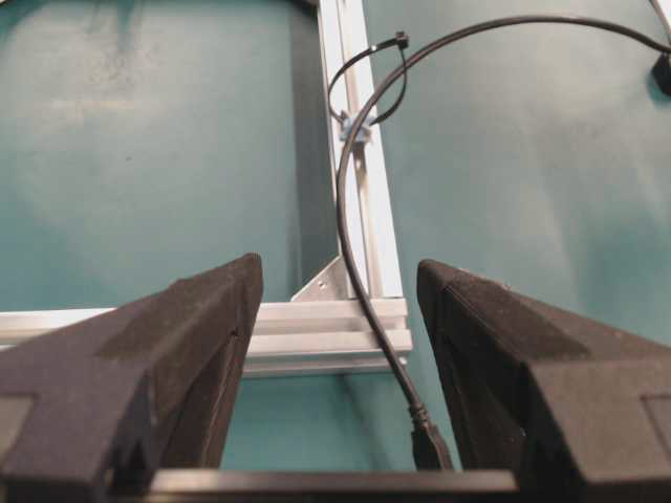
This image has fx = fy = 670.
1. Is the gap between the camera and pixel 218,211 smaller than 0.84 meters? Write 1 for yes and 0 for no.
1
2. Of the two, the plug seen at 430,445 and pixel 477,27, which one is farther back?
Pixel 477,27 sits farther back.
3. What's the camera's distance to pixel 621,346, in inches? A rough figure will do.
That's 3 inches.
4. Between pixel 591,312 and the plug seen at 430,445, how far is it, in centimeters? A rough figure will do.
Estimated: 14 centimeters.
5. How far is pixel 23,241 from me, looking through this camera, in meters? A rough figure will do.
That's 0.39 meters.
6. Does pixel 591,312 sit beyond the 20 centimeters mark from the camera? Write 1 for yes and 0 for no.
1
